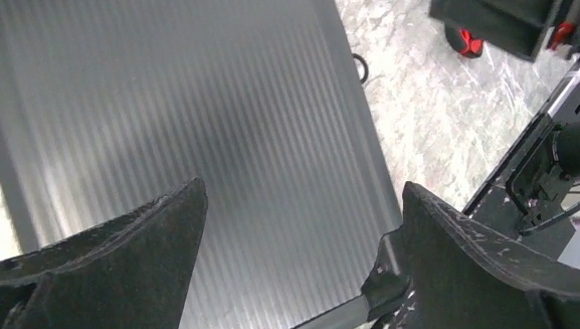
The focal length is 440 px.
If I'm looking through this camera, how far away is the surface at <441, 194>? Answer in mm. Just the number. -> 426
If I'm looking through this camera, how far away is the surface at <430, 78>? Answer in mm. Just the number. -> 431
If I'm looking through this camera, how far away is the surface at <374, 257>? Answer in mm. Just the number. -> 281
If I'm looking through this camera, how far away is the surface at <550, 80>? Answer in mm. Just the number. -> 497
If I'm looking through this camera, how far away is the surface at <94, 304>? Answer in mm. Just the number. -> 78
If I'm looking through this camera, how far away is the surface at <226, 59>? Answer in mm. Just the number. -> 254
